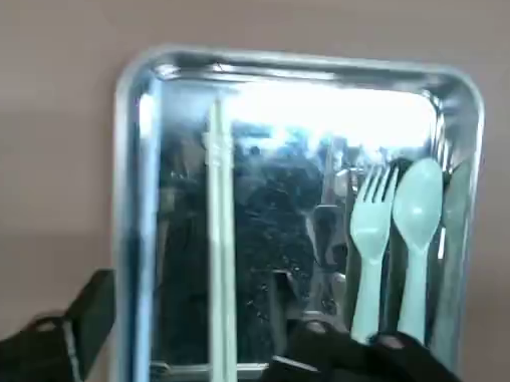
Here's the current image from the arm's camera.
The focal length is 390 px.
Input: Estimate the camera's range to the spoon at (x=419, y=195).
1: 331 mm 2: 236 mm
Output: 2
Input: How much higher or lower than the tool line is the spoon at (x=419, y=195), as seen by the wrist camera?
Output: 19 mm up
Input: Which way is the spoon at (x=419, y=195) from the gripper, left or right?
1: right 2: left
Output: 1
